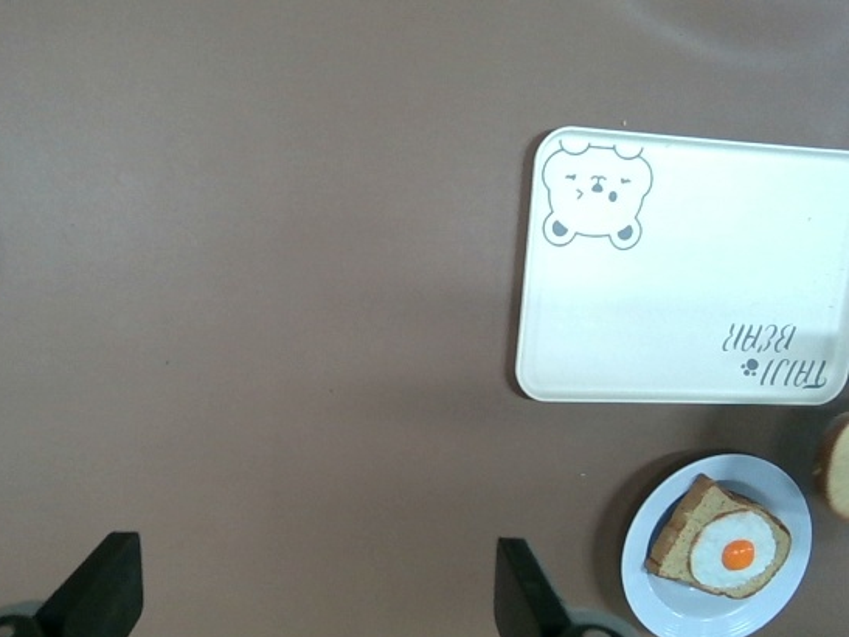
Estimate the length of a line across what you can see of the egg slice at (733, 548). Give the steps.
Actual size ≈ 9.0 cm
Opposite edges: (692, 575), (769, 526)
Apparent size = √((769 − 692)² + (575 − 526)²) = 91 px
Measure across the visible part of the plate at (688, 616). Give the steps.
Actual size ≈ 21.8 cm
Opposite edges: (643, 625), (789, 479)
Apparent size = √((789 − 643)² + (625 − 479)²) = 206 px
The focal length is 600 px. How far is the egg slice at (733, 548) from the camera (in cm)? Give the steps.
Depth = focal length × actual size / apparent size = 600 × 9.0 / 91 = 59.3 cm
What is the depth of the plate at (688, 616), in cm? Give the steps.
Depth = focal length × actual size / apparent size = 600 × 21.8 / 206 = 63.5 cm
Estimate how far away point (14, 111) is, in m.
0.512
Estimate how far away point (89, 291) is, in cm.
54.3
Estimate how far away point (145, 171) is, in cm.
53.4
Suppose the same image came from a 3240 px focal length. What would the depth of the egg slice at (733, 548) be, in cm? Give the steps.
Depth = focal length × actual size / apparent size = 3240 × 9.0 / 91 = 320.4 cm
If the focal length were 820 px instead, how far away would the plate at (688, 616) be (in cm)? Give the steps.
Depth = focal length × actual size / apparent size = 820 × 21.8 / 206 = 86.8 cm
